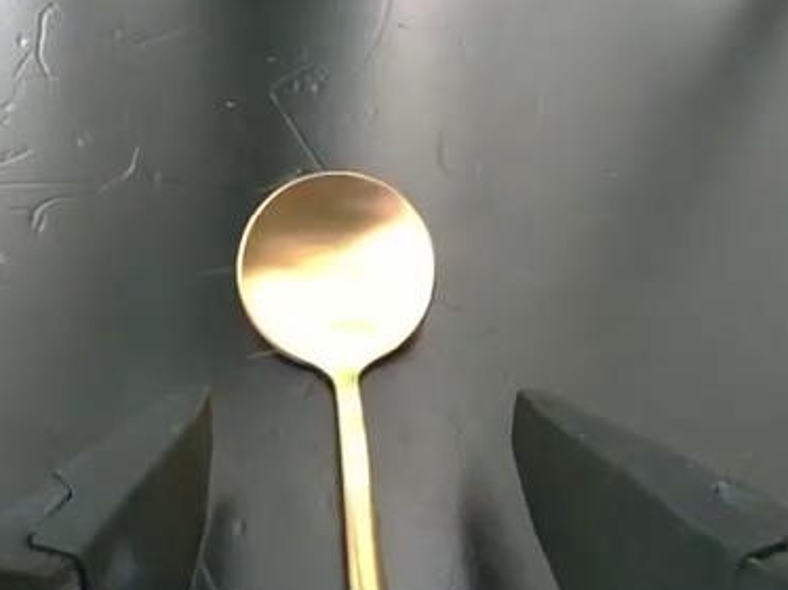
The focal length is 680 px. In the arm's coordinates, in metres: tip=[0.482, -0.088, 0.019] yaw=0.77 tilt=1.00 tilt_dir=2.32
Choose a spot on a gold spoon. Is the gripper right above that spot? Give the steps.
Gold spoon: at (340, 312)
Spot straight below the gripper: (358, 453)
Error right in the image ≈ -0.003 m
Error up in the image ≈ 0.029 m
Image right, in the arm's axes = (cos(yaw), sin(yaw)) = (cos(0.77), sin(0.77)) = (0.718, 0.696)
Image up, in the arm's axes = (-sin(yaw), cos(yaw)) = (-0.696, 0.718)
Move = error right × image right + error up × image up = -0.003 × (0.718, 0.696) + 0.029 × (-0.696, 0.718) = (-0.022, 0.019) m
New position = tip + move = (0.482, -0.088) + (-0.022, 0.019) = (0.460, -0.069) m
Distance to move = √((-0.022)² + 0.019²) = 0.029 m
Lined up (within 0.02 m)? 0.029 ≥ 0.02, so no
